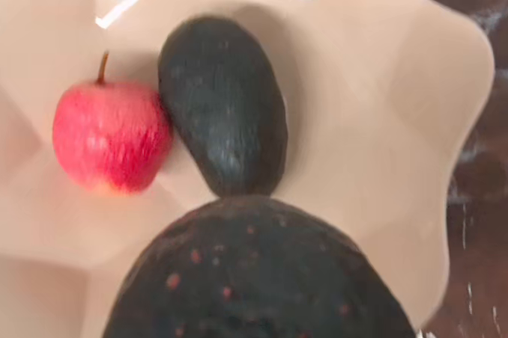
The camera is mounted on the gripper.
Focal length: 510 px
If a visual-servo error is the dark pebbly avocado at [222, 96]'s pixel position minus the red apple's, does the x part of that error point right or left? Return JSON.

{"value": "right"}

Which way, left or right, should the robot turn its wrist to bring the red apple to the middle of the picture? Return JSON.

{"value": "left"}

